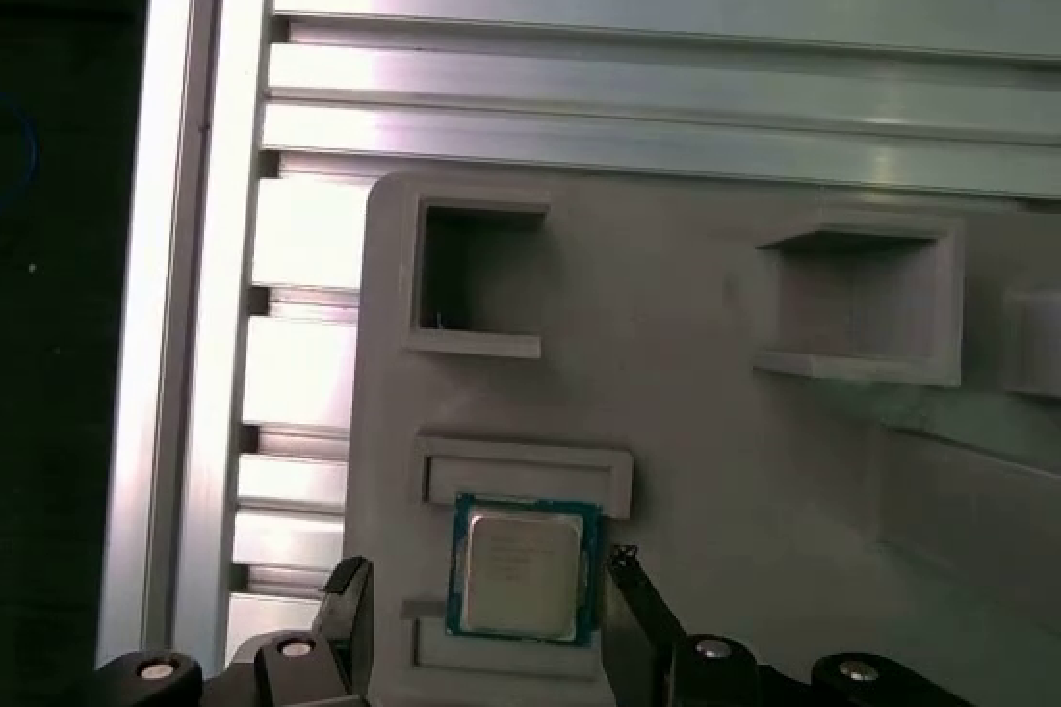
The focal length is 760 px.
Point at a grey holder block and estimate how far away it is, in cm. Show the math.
Location: (861, 286)
Edges: (759, 290), (961, 300)
Size in the image = sqrt((961 - 759)**2 + (300 - 290)**2) = 202 px
Real size ~ 5.0 cm
Distance from the camera = focal length * real size / size in the image = 760 * 5.0 / 202 = 18.8 cm
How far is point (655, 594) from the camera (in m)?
0.127
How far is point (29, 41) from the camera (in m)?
1.110
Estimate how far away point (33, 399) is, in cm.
108.3
